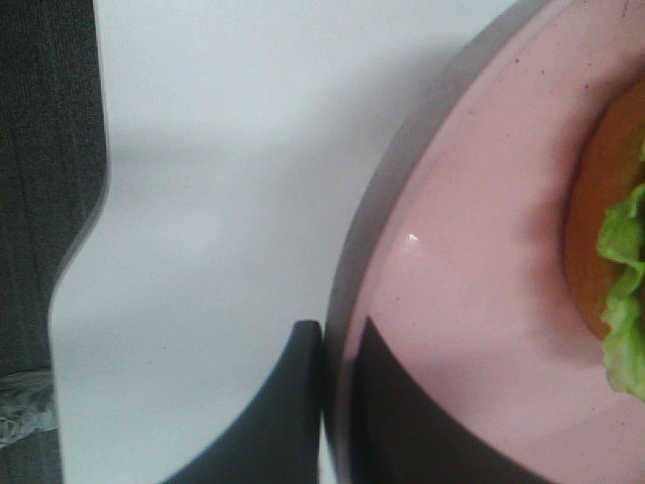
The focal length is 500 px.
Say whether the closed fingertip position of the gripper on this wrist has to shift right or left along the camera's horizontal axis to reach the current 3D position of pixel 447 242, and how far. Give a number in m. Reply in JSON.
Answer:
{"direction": "right", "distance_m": 0.032}

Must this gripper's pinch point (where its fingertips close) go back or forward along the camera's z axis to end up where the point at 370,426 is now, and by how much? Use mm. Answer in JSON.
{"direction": "back", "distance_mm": 45}

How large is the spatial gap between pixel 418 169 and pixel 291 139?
0.122m

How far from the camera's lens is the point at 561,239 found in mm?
148

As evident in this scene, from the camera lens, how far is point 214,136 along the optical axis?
19.3 cm

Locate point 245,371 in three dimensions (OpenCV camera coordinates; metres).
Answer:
(-0.036, 0.068, 0.233)

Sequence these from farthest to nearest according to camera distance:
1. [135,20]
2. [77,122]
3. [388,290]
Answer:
[77,122]
[135,20]
[388,290]

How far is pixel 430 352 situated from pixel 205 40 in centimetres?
13.0

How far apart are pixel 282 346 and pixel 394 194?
160 millimetres

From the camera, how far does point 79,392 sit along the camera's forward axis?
0.208 m

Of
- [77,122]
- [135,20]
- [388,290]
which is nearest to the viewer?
[388,290]

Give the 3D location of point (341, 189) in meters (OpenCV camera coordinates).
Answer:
(0.008, -0.015, 0.218)

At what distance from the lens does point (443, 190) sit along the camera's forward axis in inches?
4.87

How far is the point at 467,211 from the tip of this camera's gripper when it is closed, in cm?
5.2

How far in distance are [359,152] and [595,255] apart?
4.10 inches

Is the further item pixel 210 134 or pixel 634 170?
pixel 210 134

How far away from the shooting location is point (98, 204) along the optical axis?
18.9 centimetres

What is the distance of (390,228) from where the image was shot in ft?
0.292

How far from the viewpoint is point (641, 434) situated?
16.4 cm

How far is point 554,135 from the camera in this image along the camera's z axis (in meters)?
0.132

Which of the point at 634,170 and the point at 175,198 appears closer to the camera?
the point at 634,170

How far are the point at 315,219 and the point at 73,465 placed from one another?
0.149 meters

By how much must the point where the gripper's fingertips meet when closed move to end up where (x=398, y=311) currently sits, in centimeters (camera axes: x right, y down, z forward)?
(1.9, -0.9, 0.8)

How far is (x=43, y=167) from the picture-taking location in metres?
0.906

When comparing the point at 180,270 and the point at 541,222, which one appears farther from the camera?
the point at 180,270

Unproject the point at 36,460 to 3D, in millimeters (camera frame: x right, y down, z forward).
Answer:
(-589, 487, 1048)
